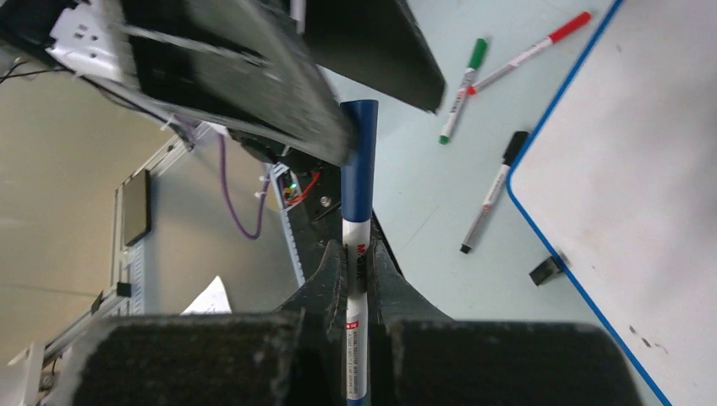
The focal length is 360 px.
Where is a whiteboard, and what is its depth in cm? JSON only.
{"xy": [613, 178], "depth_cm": 24.7}
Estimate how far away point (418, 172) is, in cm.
43.5
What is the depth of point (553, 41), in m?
0.394
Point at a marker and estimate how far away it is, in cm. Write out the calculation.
Pixel: (499, 182)
Endpoints: (462, 252), (522, 131)
Apparent size = √((522 - 462)² + (252 - 131)²) = 135 px
Physical size ≈ 13.9 cm
Distance = focal length · physical size / apparent size = 360 · 13.9 / 135 = 37.1 cm
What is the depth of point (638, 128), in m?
0.225
